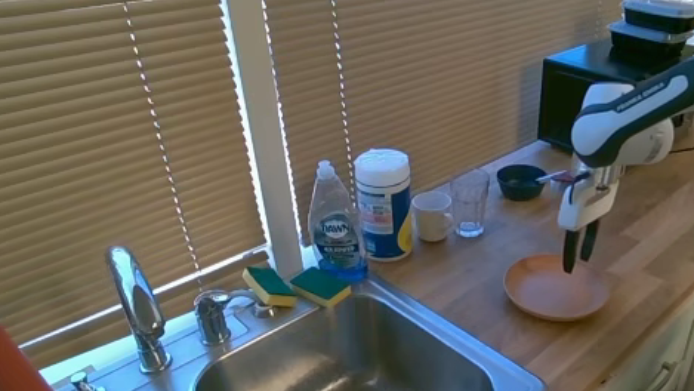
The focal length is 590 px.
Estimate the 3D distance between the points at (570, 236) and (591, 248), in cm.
11.1
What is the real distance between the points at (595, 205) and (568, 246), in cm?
9.1
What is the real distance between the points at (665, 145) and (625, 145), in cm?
9.5
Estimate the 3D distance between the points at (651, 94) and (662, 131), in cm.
13.2
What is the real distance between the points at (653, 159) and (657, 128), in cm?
5.4
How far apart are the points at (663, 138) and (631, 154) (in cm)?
6.6
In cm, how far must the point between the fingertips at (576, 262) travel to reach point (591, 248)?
4.8
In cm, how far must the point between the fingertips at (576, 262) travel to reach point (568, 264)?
5.0
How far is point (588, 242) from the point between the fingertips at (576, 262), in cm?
5.3
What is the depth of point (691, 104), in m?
0.807
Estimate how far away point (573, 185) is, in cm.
101.8
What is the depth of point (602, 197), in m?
1.120
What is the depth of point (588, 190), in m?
1.041
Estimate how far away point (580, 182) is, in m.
1.043
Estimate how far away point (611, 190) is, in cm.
115.4
